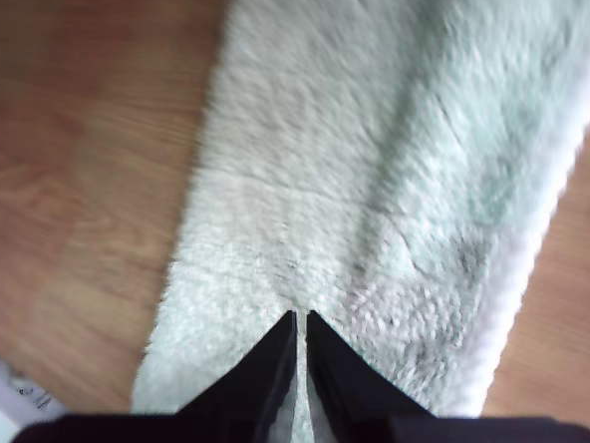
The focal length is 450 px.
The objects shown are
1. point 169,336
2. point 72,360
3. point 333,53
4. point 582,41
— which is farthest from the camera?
point 72,360

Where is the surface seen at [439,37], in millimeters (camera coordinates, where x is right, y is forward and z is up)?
(49, 155, 62)

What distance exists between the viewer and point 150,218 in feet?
0.730

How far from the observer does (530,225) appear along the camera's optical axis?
14.2 cm

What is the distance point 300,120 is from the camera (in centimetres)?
17.9

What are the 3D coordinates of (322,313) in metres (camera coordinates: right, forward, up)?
(0.010, 0.169, -0.035)

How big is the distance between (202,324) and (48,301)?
12.6cm

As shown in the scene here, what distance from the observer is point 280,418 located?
0.093 meters

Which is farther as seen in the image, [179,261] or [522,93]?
[179,261]

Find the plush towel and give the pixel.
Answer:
(368, 168)

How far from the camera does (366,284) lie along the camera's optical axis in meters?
0.161

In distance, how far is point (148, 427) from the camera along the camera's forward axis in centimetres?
5.5

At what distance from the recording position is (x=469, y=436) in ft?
0.175

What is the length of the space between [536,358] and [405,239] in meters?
0.055

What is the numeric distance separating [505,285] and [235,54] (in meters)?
0.141

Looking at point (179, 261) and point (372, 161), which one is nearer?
point (372, 161)

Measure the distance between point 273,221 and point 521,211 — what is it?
89mm

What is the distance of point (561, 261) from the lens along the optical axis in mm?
139
